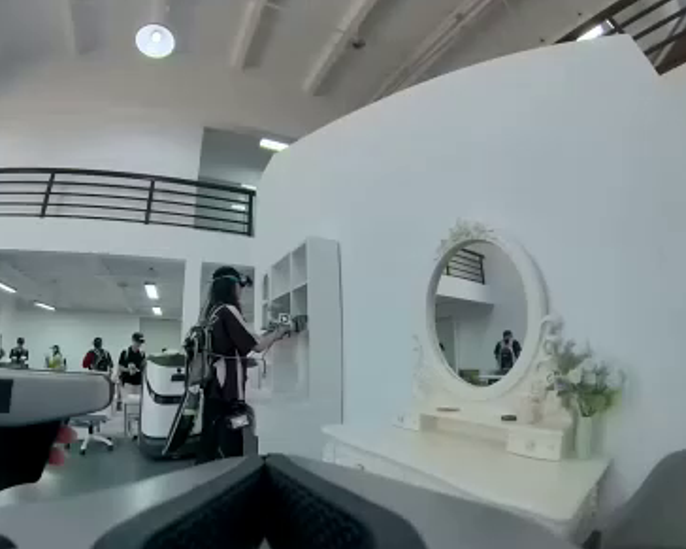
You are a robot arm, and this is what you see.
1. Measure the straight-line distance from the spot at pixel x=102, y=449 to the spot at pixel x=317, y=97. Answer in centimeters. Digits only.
658.0
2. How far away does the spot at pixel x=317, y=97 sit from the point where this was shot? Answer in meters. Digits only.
5.237
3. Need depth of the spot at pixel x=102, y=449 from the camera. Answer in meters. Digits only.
1.988
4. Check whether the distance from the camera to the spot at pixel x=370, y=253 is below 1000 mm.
No.
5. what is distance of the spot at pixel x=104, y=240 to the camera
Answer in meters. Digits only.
2.932
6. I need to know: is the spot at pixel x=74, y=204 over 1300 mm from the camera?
Yes.
